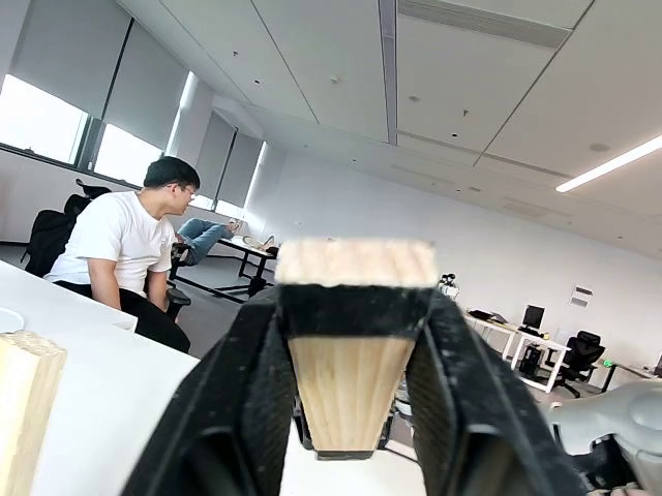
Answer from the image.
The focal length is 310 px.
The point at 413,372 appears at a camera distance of 7.7 centimeters.
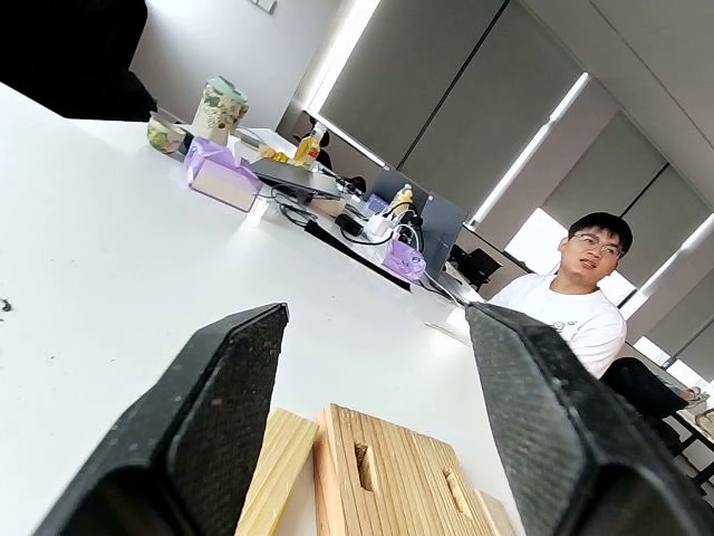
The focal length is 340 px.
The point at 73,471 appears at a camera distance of 15.3 centimeters.
